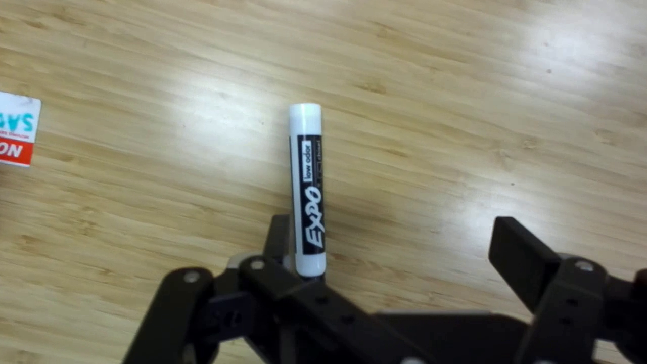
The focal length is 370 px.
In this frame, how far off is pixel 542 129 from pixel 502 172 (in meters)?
0.035

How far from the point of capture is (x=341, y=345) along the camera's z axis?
78 millimetres

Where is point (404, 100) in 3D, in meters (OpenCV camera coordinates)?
(0.045, -0.046, 0.207)

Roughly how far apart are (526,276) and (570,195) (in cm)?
11.2

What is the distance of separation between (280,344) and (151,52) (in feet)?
0.554

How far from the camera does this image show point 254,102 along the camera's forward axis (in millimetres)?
201

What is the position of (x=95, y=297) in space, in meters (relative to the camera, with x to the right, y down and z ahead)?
(-0.123, 0.062, 0.201)

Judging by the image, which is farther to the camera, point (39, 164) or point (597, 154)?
point (597, 154)

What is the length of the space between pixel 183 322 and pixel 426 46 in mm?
186

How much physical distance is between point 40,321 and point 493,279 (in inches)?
9.89

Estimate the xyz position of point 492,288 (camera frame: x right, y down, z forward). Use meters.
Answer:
(0.098, 0.061, 0.215)

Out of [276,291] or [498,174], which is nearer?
[276,291]

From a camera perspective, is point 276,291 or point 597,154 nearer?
point 276,291

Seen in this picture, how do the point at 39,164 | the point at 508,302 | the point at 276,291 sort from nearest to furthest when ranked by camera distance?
the point at 276,291, the point at 39,164, the point at 508,302

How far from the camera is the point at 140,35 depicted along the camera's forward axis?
196 millimetres

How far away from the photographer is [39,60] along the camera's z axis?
193 mm

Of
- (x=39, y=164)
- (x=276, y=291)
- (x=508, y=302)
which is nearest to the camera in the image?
(x=276, y=291)

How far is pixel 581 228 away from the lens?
0.715 ft

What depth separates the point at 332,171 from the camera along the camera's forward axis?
8.11 inches

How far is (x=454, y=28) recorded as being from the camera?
209mm

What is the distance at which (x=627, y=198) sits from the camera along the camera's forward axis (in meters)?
0.220

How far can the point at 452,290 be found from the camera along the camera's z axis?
0.214 metres

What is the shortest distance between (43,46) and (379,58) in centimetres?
17.7
